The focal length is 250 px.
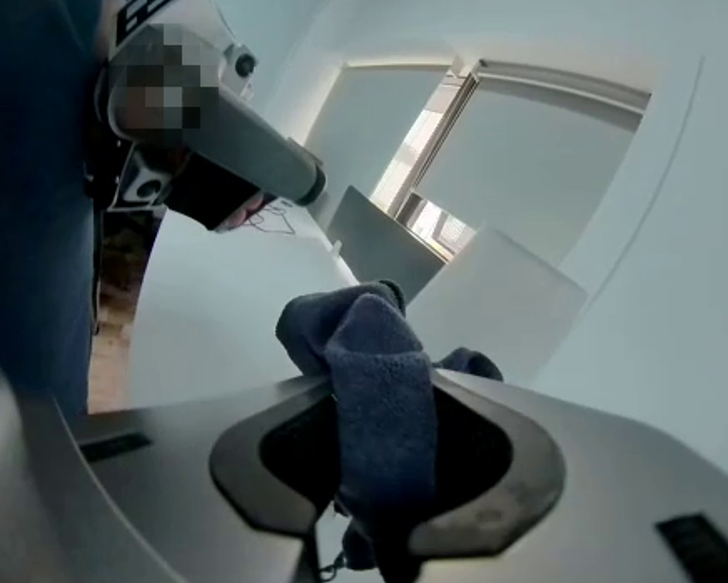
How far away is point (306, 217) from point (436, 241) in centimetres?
72.0

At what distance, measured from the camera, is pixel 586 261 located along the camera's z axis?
1.370 ft

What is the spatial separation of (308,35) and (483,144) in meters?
1.882

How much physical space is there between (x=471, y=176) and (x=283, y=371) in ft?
2.987

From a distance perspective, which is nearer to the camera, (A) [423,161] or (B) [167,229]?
(B) [167,229]

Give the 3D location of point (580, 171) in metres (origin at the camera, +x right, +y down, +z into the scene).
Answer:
(0.661, -0.352, 0.547)

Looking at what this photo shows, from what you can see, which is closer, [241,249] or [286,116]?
[241,249]

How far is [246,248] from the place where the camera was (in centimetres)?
72.6

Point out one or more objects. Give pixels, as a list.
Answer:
- navy-blue cloth (376,403)

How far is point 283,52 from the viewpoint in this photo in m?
1.474

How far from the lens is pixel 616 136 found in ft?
1.442

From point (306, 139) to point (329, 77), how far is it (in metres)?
0.591

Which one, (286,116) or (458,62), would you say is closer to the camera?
(458,62)

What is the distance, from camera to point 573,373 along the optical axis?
0.446 m

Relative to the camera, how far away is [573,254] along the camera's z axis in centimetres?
43.6

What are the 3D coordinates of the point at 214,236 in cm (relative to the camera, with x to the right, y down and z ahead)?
(-44.0, -14.8, 68.6)

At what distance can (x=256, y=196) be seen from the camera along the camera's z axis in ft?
0.474

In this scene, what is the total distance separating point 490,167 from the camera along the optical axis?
79.4 cm
